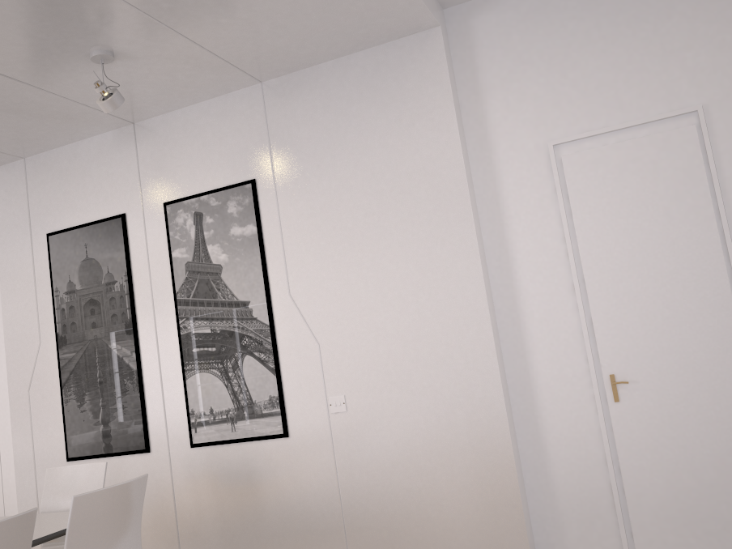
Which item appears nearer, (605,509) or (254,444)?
(605,509)

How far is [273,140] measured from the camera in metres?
4.96

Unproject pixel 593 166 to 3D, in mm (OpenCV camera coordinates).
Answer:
(1361, -646, 4282)

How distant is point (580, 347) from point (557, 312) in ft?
0.82

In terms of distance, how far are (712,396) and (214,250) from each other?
3.28 m

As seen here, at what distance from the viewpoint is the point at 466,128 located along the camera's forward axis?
4.61 metres

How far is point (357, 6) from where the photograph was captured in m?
4.14

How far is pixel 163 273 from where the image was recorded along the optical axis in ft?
17.2

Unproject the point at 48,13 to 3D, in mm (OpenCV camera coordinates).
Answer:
(-1660, -1364, 3726)

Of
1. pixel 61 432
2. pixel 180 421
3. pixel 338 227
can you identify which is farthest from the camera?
pixel 61 432

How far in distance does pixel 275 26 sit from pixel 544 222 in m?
2.00

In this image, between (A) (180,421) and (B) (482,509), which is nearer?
(B) (482,509)

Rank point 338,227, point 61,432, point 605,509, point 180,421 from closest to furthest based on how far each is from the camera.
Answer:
point 605,509 < point 338,227 < point 180,421 < point 61,432

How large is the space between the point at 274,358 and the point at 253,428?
1.64ft

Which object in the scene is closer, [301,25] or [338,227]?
[301,25]

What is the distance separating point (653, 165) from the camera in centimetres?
416

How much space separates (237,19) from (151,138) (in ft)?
5.27

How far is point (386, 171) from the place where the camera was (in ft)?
15.2

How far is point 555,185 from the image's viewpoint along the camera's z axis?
14.3ft

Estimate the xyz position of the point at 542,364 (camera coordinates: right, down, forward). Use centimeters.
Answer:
(107, 55, 435)

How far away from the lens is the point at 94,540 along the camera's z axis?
3114mm

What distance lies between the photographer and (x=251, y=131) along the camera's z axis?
5029 mm

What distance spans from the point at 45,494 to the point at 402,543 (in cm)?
220
